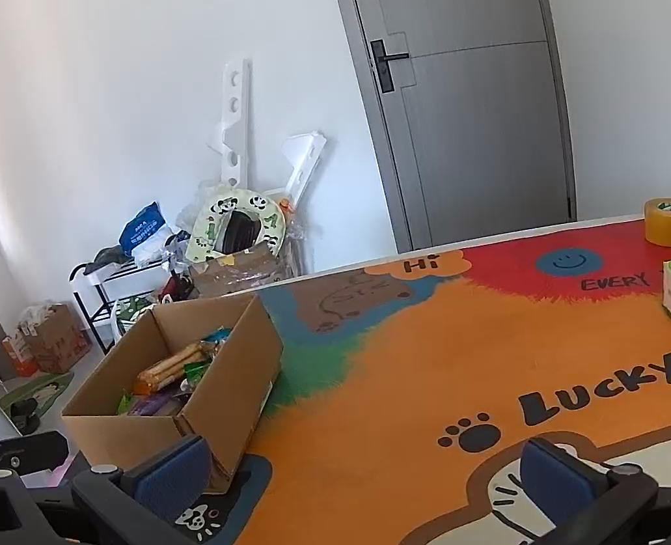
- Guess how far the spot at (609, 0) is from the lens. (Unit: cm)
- 118.3 cm
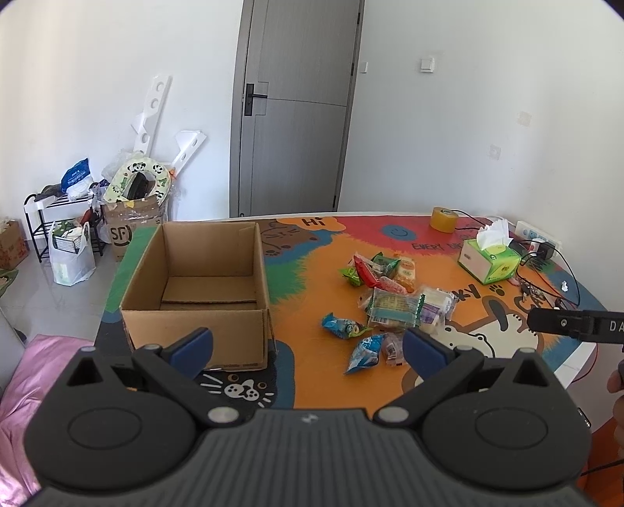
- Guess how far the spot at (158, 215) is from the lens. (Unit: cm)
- 161.3 cm
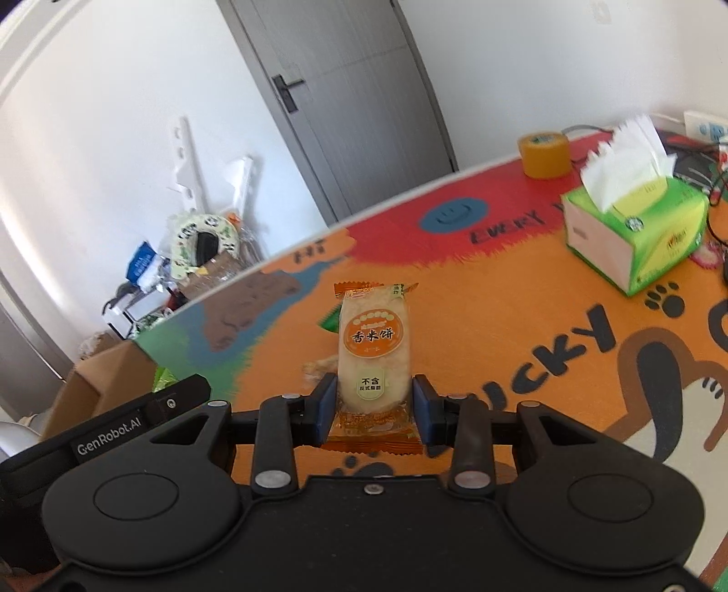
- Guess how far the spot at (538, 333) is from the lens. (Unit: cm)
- 24.3 cm
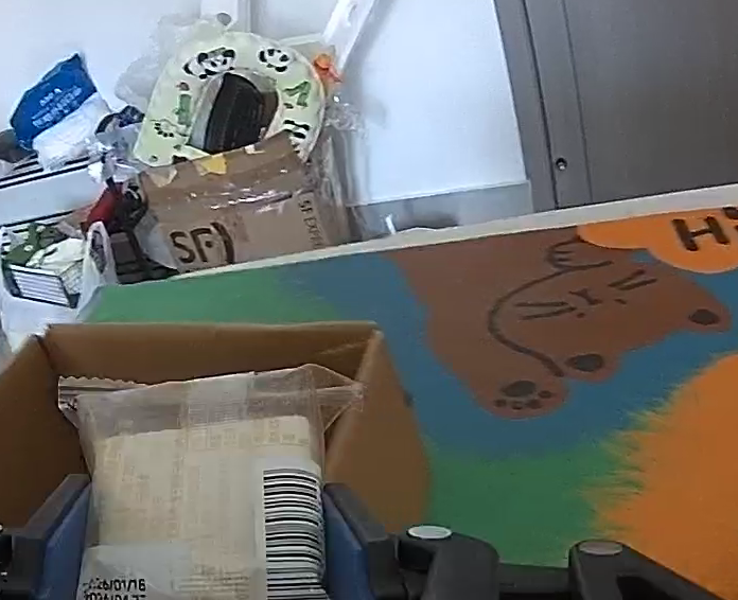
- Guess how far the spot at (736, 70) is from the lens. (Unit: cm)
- 175.9 cm
